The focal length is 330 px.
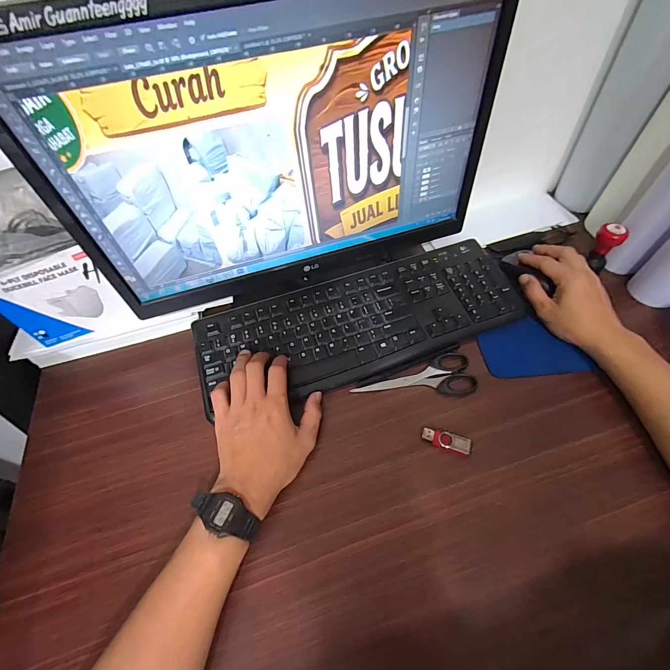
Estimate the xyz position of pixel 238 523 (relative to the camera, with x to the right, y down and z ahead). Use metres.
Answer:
(-0.087, 0.171, 0.303)

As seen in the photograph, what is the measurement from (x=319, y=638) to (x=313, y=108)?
0.482 m

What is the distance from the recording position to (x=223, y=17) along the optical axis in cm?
24.1

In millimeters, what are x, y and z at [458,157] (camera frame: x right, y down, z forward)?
(141, -204, 382)

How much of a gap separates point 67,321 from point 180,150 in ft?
0.881

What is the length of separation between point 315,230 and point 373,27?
0.185m

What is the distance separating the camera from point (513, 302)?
0.459 meters

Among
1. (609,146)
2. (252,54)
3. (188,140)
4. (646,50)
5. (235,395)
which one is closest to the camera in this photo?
(252,54)

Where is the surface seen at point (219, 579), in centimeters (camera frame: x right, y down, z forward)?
(-9.8, 20.7, 28.3)

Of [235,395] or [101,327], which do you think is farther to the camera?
[101,327]

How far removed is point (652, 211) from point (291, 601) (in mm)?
635

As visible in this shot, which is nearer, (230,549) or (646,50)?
(230,549)

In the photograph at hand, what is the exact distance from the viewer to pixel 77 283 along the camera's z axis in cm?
38.1

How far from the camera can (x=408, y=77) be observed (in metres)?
0.305

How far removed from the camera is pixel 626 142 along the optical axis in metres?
0.485

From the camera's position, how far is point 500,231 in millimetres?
629

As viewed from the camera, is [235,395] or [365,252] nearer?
[235,395]

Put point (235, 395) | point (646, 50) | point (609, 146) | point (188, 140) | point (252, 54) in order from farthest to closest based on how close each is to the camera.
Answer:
1. point (609, 146)
2. point (646, 50)
3. point (235, 395)
4. point (188, 140)
5. point (252, 54)

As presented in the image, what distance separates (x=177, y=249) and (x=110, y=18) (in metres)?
0.182

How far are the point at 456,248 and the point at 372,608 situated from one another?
461 mm

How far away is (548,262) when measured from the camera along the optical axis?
44.8 centimetres

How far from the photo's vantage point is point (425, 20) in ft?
0.912

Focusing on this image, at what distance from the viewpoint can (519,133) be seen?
56.4 cm
